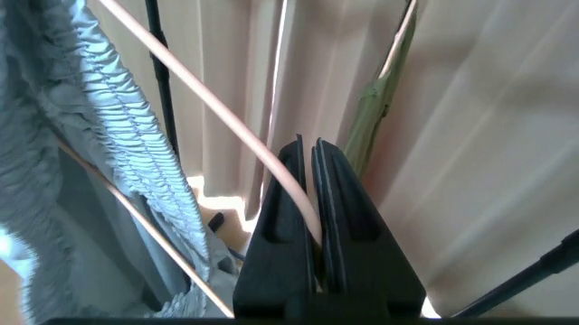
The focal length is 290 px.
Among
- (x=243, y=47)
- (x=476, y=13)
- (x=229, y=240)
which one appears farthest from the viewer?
(x=229, y=240)

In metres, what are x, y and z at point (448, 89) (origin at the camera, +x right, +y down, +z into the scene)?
(0.341, -0.157, 0.619)

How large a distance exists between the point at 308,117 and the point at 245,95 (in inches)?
7.30

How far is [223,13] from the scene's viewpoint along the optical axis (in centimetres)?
67.3

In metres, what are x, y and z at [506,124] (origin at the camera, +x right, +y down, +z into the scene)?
(0.468, -0.085, 0.622)

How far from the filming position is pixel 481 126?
646 mm

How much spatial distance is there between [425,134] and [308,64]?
329mm

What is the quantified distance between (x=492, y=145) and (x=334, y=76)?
1.305 feet

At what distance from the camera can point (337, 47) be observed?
64.4cm

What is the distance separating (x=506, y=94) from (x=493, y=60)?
0.082 meters

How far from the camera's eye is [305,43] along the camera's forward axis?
66.7 cm

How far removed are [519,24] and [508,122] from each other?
20.5cm

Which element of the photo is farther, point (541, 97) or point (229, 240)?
point (229, 240)

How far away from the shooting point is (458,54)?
1.850 feet

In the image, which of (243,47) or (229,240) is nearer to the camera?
(243,47)

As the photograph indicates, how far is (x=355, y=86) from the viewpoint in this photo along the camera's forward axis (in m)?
0.680

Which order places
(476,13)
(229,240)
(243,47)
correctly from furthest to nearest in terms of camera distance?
(229,240), (243,47), (476,13)

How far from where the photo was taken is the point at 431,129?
0.696 meters

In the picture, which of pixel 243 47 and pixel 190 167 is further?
pixel 190 167

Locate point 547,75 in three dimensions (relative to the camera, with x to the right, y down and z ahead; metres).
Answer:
(0.479, -0.163, 0.533)

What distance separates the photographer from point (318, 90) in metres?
0.733

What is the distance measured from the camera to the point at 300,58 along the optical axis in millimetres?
694

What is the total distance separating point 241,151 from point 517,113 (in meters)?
0.749
